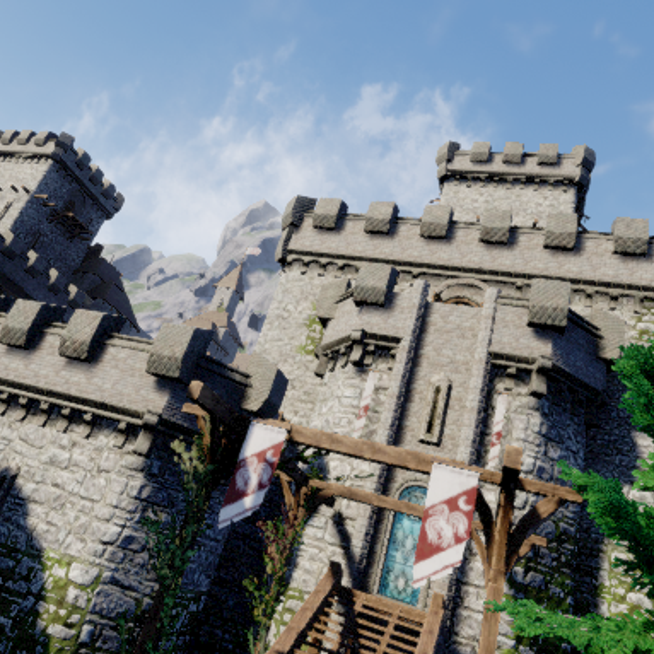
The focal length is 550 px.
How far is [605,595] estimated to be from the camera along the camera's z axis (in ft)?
64.9

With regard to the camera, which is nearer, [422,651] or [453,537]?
[453,537]

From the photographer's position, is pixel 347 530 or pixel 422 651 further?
pixel 347 530

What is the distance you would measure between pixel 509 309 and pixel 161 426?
1367 centimetres

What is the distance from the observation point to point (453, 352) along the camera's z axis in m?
21.6

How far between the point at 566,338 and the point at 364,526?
33.9 ft

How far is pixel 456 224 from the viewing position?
92.3 ft

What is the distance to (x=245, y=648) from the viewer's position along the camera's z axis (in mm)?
20068

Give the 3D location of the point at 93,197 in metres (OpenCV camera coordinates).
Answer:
(-27.26, -15.24, 63.15)

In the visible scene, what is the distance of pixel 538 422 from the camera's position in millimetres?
19881

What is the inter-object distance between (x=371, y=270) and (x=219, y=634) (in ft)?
48.9

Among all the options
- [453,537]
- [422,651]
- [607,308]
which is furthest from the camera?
[607,308]

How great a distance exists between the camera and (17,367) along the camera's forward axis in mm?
20656

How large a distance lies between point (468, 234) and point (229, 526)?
17.7 metres

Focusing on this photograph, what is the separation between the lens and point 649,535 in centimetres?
672

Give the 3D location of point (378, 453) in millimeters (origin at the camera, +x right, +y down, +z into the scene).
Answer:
(999, 2434, 10704)

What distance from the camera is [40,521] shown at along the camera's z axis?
18.0 m

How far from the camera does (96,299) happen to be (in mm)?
60414

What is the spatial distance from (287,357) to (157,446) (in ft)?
32.2

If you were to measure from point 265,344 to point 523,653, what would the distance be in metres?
16.9

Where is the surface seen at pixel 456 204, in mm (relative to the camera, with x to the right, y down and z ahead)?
(10173, -9685, 42485)

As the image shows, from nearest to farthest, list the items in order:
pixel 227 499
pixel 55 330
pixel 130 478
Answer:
pixel 227 499 → pixel 130 478 → pixel 55 330

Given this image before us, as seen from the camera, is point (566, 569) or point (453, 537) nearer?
point (453, 537)
